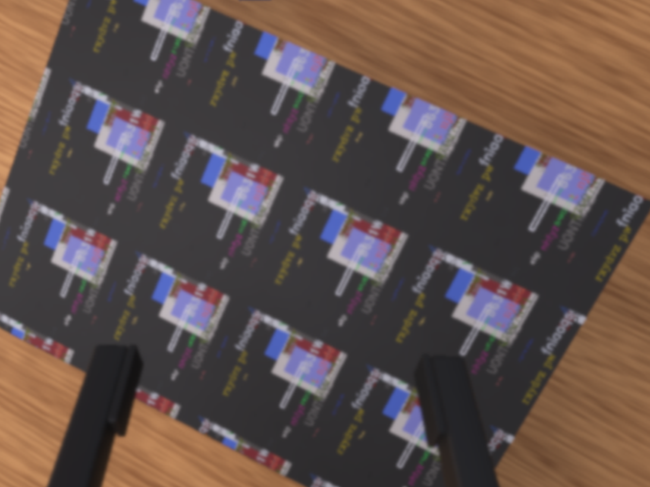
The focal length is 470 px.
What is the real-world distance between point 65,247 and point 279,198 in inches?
3.88

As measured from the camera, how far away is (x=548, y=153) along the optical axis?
0.715 ft

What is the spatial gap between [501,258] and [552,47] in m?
0.097

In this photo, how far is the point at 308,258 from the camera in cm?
19.3

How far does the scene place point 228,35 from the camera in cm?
18.9

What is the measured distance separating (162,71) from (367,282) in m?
0.121

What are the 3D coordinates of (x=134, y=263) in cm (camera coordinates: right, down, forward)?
(-8.3, 0.9, 19.6)

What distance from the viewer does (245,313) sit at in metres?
0.195

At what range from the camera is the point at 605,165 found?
8.56 inches

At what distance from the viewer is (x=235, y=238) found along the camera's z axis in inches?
7.62

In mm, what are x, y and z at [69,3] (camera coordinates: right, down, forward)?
(-107, -100, 191)

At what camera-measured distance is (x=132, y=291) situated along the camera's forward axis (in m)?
0.197

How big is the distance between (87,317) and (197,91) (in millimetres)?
110

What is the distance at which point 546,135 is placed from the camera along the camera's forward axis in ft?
0.714
